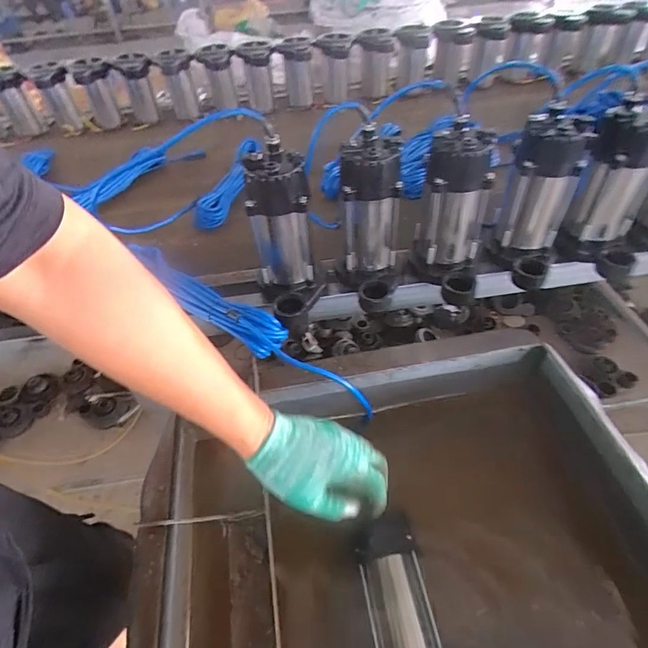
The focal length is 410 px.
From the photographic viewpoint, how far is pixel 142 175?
1050mm

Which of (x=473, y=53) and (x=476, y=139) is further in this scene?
(x=473, y=53)

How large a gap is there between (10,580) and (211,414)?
22.0 centimetres

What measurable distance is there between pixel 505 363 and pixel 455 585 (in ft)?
1.074

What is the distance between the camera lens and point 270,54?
1210 millimetres

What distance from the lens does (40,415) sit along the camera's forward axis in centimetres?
146.8

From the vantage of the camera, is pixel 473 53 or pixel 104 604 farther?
pixel 473 53

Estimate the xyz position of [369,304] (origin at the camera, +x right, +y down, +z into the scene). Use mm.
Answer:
(73, -32, 663)

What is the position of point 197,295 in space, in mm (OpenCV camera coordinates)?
(-198, -45, 640)

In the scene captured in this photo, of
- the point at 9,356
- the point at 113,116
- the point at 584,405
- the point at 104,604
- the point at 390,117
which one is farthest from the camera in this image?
the point at 113,116

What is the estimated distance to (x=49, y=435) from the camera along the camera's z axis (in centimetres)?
141.2

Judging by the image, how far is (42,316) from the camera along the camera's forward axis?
30.6 centimetres

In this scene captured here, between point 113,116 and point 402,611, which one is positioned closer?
point 402,611

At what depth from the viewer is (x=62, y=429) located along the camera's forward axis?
1433mm

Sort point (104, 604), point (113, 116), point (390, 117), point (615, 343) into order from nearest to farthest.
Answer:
1. point (104, 604)
2. point (390, 117)
3. point (113, 116)
4. point (615, 343)

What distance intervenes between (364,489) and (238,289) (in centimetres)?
45.7

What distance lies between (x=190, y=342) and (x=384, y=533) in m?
0.402

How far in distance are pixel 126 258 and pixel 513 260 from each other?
60.5cm

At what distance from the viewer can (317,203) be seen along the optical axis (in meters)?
0.972

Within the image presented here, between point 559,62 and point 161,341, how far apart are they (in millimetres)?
1738

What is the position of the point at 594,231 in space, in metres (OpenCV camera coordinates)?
(0.461, -0.157, 0.699)

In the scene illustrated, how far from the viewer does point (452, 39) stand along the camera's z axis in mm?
1212

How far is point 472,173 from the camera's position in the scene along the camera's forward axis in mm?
577
